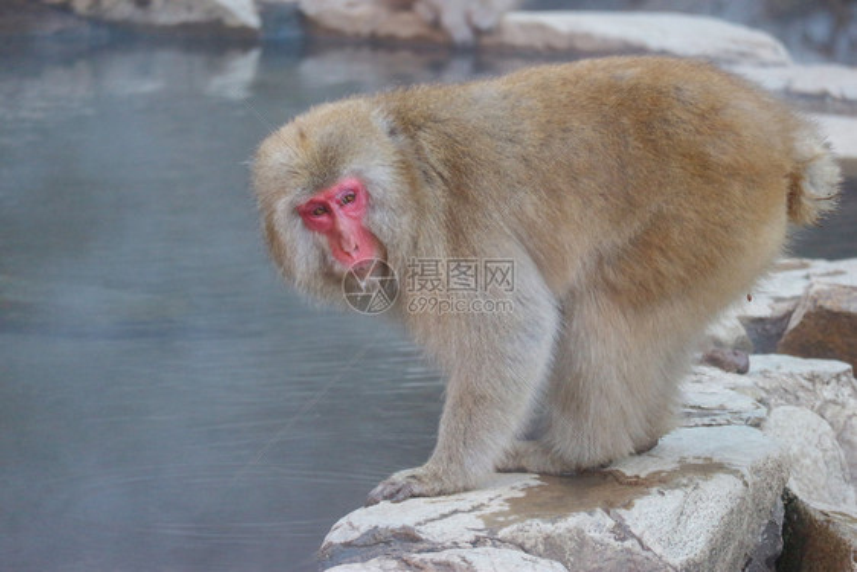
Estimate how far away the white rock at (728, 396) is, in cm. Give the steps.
Opposite edges: (679, 410), (767, 410)
Real size ≈ 34.8 cm
Size in pixels = 767 - 679 = 88 px
Focal length ≈ 1100 px
Depth = focal length * real size / size in pixels = 1100 * 34.8 / 88 = 435.0 cm
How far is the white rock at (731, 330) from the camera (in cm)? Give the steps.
Opposite edges: (704, 342), (751, 342)
Real size ≈ 23.4 cm
Size in pixels = 751 - 704 = 47 px
Depth = focal length * real size / size in pixels = 1100 * 23.4 / 47 = 547.7 cm
